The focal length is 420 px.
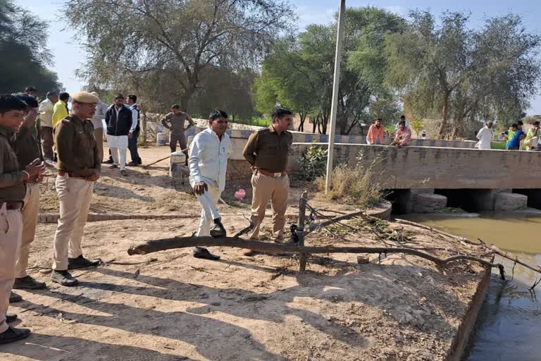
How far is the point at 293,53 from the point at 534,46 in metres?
13.3

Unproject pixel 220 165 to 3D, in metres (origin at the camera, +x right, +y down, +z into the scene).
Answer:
(-0.56, -0.17, 4.69)

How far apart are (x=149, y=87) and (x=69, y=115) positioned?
14655mm

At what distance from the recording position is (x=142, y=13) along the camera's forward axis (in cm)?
1661

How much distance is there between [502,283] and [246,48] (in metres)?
14.2

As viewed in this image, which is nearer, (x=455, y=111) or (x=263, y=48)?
(x=263, y=48)

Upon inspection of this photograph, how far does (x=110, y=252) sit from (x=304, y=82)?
24.5m

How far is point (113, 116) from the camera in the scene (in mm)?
8766

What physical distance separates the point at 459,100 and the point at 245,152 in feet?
66.1

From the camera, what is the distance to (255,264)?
4.89 m

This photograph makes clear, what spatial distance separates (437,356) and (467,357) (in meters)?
1.58

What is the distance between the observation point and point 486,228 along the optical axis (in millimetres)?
10867

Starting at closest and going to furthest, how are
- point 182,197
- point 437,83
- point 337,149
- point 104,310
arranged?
point 104,310
point 182,197
point 337,149
point 437,83

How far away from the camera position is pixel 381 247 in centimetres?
516

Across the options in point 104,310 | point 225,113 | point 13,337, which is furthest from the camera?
point 225,113

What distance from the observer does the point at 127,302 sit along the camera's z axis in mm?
3775

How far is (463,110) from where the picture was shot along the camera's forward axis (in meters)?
22.1

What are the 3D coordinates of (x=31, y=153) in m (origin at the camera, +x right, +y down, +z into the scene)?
(-2.28, -0.26, 4.00)

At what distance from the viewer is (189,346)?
3104mm

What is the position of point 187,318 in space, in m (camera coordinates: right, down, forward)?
(-0.69, 1.16, 3.51)

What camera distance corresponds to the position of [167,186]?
8750mm

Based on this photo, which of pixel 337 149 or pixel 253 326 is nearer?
pixel 253 326

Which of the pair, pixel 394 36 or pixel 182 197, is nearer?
pixel 182 197
